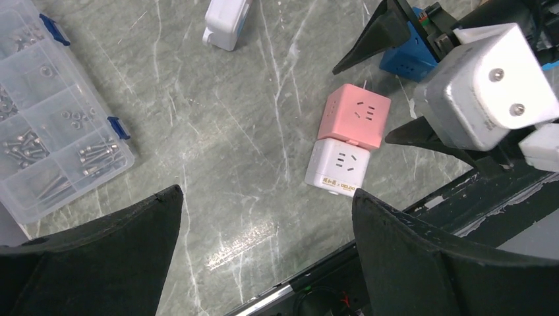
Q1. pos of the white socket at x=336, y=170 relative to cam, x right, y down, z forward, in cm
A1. (6.5, 1.2, 32.1)

